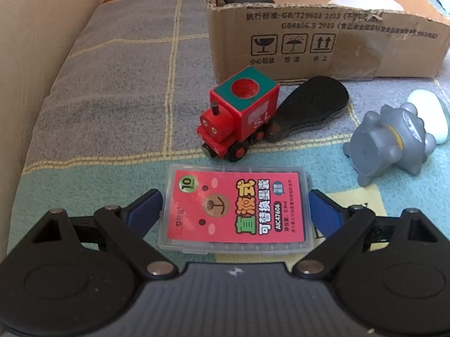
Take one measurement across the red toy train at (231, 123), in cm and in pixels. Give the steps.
Actual size ≈ 6.0 cm
Edges: (217, 155), (257, 70)
Apparent size = sqrt((257 - 217)^2 + (155 - 70)^2) = 94 px
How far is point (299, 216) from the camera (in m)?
0.137
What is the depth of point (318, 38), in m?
0.183
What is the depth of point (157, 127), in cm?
19.5
